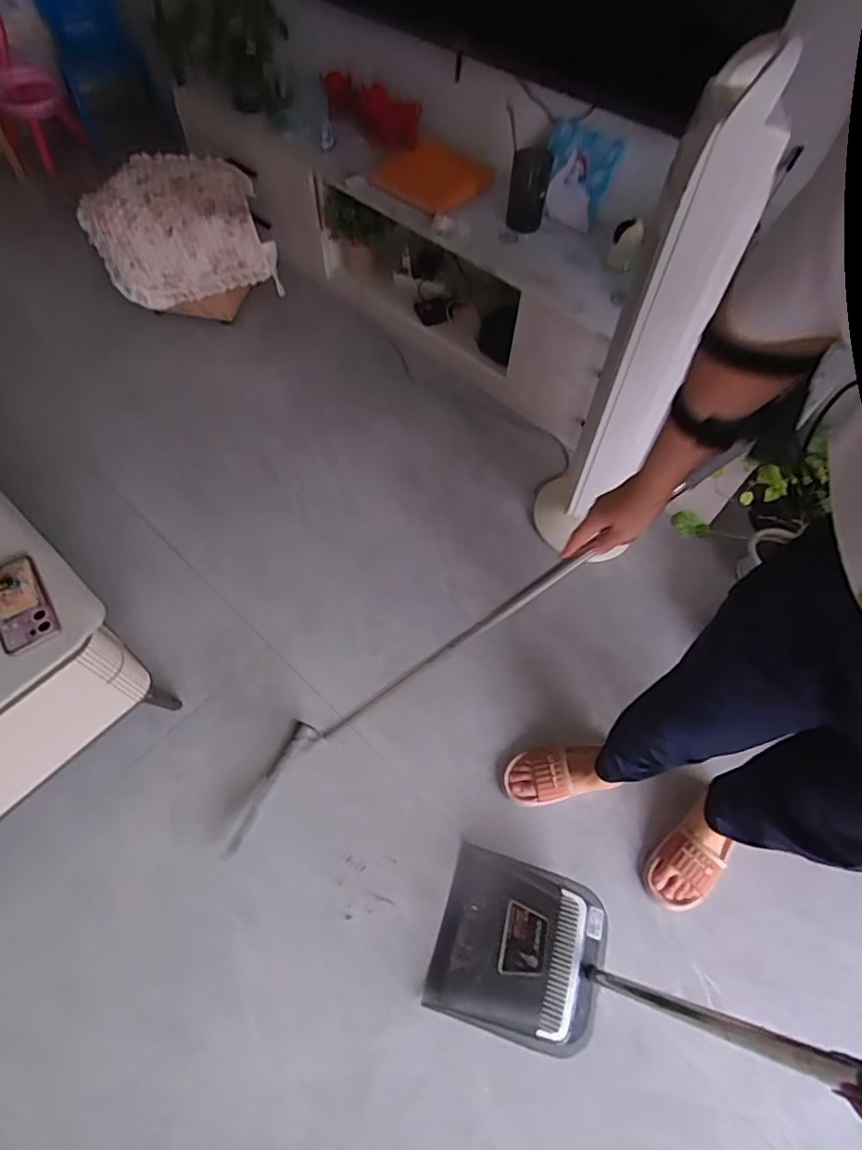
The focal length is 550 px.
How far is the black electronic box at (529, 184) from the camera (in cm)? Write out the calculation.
Edges: (537, 143), (523, 235)
Real span ≈ 23.5 cm
Span in the image = √((537 - 523)² + (235 - 143)²) = 93 px
Distance from the camera = focal length × real span / span in the image = 550 × 23.5 / 93 = 139.0 cm
